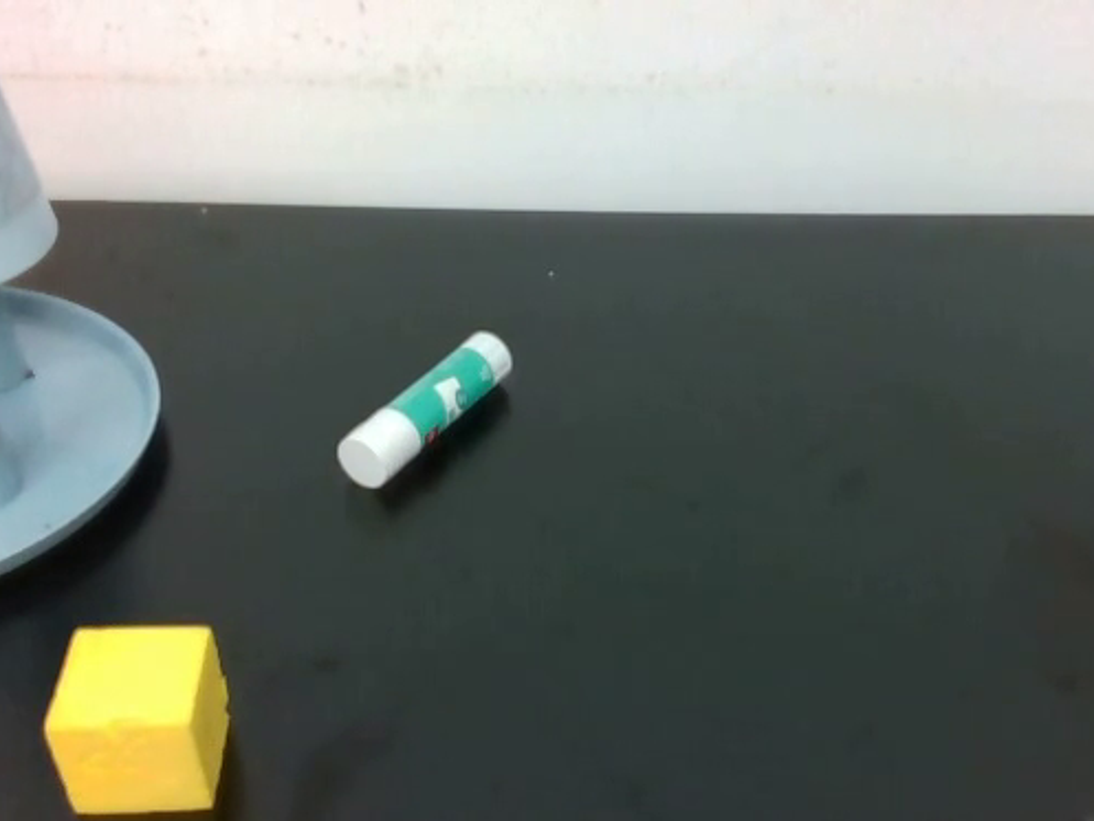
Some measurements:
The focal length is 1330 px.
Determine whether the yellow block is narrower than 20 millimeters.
no

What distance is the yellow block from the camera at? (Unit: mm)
Approximately 300 millimeters.

